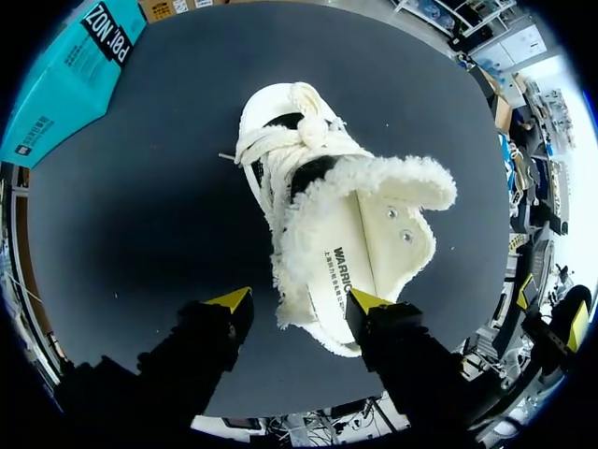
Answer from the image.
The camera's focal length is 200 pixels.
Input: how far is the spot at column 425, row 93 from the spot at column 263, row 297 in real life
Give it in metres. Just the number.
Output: 0.377
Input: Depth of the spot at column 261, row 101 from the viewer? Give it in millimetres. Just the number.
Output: 131
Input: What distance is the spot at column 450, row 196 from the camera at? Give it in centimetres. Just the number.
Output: 6.3
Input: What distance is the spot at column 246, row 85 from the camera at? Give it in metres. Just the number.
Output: 0.177
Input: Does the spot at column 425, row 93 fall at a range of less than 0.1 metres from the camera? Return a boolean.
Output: False
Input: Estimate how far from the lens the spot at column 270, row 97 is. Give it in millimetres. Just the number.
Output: 129
